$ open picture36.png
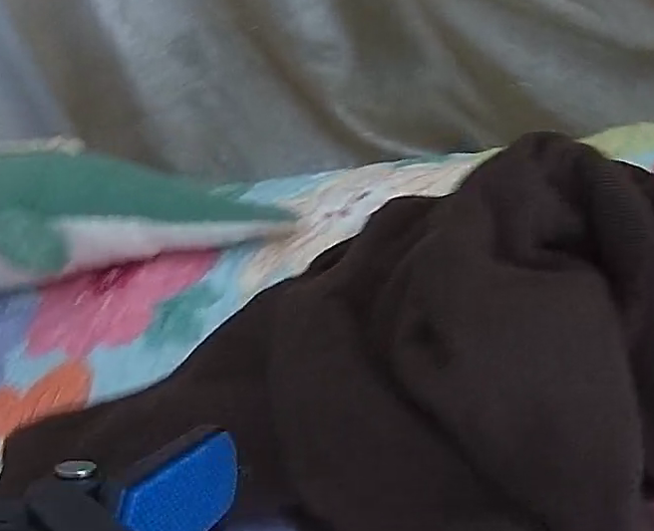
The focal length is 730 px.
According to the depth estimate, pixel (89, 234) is 47.6 centimetres from the camera.
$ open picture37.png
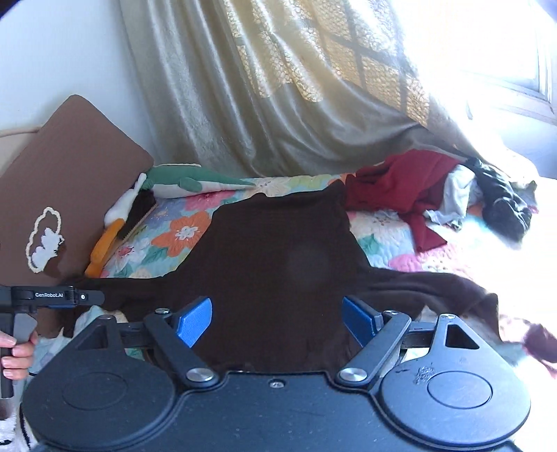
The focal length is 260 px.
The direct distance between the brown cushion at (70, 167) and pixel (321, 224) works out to 65.0 centimetres.
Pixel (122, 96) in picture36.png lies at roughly 85.2 centimetres from the camera.
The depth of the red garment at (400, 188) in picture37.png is 51.3 centimetres.
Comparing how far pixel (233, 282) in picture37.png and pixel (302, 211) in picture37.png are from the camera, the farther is pixel (302, 211) in picture37.png.
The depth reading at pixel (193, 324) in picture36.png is 43.3 centimetres.
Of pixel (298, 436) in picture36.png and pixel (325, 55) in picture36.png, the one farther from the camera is pixel (325, 55) in picture36.png.
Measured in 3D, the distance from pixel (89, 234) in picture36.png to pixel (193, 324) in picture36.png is 10.6 centimetres.
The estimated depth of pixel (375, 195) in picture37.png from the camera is 54.0 centimetres.
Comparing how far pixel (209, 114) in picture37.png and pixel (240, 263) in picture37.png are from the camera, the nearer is pixel (240, 263) in picture37.png.
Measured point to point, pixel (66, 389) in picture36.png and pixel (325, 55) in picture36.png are 45.0 centimetres apart.
